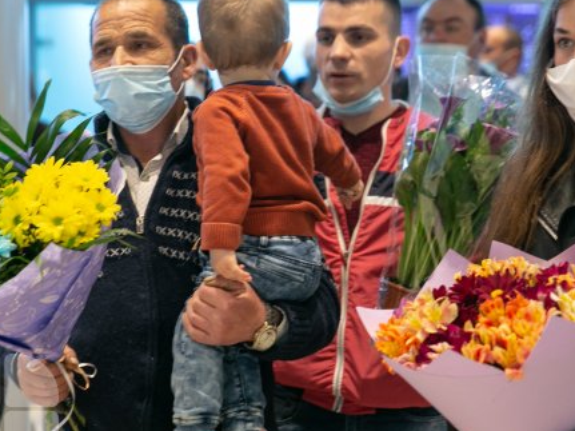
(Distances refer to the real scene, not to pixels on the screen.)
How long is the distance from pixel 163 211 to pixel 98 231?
26 centimetres

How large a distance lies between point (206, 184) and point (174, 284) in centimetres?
27

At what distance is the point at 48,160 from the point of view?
2.73m

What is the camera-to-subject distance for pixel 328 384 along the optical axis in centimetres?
334

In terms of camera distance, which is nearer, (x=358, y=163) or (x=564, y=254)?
(x=564, y=254)

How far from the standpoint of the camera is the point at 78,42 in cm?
1117

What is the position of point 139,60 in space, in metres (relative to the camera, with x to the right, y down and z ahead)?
(-0.35, -0.37, 3.09)

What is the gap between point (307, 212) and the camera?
295cm

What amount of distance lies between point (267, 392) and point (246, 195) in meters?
0.50

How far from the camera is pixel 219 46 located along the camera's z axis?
295 centimetres

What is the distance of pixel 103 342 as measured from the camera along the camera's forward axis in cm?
287

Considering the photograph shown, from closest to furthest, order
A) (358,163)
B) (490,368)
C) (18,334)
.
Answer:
(490,368) < (18,334) < (358,163)

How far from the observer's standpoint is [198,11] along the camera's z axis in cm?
298

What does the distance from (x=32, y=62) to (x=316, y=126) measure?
8378mm

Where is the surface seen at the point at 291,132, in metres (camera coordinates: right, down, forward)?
(0.01, -0.19, 2.95)

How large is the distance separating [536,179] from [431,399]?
0.64 meters

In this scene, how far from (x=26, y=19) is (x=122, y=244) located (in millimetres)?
2890

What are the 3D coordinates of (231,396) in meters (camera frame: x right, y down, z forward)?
(-0.12, 0.40, 2.86)

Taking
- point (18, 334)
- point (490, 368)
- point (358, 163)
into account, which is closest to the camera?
point (490, 368)

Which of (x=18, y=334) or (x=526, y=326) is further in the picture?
(x=18, y=334)

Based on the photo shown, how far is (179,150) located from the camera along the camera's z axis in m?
2.93

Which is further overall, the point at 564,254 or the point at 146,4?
the point at 146,4

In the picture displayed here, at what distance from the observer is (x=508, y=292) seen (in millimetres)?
2315
